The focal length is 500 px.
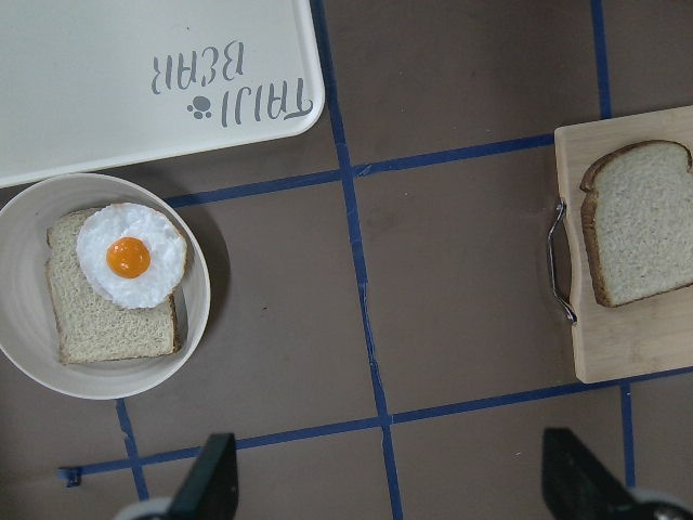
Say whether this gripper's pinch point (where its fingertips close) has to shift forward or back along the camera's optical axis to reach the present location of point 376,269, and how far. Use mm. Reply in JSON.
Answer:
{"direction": "forward", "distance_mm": 302}

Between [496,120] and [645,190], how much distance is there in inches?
5.57

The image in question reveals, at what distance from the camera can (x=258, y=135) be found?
0.436 meters

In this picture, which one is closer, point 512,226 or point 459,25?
point 459,25

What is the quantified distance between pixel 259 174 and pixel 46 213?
0.611 feet

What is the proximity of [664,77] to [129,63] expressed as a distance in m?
0.465

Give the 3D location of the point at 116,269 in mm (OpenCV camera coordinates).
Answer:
(-195, 8, 423)

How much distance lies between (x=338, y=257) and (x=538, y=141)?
0.206 metres

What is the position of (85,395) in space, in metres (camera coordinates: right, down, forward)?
(-0.232, 0.119, 0.441)

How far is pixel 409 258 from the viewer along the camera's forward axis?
462mm

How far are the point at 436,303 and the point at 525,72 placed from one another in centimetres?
21.9

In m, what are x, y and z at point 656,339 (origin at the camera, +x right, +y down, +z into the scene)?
(0.286, 0.074, 0.467)

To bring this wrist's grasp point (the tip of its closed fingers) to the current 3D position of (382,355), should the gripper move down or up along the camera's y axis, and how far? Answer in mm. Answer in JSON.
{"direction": "down", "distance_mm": 33}

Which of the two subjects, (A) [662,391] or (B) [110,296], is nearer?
(B) [110,296]

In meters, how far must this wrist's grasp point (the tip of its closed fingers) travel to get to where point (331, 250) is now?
0.307

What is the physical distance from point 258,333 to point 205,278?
0.075 meters

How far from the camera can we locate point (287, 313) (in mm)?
466

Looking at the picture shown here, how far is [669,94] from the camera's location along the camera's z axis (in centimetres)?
44.5

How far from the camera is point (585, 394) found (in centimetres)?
48.9

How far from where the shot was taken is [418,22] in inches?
16.89

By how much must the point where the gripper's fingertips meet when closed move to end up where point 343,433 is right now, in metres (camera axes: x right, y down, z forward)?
(-0.017, 0.111, 0.328)

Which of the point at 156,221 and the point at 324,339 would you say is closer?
the point at 156,221

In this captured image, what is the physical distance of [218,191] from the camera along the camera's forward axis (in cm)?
44.6

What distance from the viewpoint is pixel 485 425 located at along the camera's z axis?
0.491 m

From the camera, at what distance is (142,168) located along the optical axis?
44.1 centimetres
